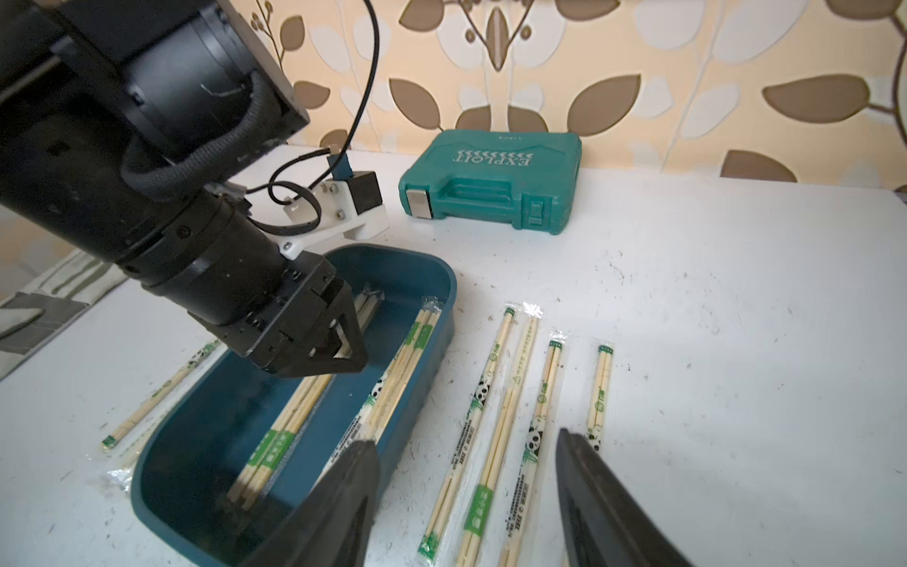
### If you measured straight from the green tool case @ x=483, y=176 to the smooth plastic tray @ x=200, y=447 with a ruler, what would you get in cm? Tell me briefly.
Roughly 40.2cm.

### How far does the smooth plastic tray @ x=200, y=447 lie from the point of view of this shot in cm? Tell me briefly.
Looks like 25.0cm.

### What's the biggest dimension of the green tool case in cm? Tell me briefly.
That's around 24.0cm.

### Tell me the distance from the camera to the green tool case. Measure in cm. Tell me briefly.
Roughly 44.5cm.

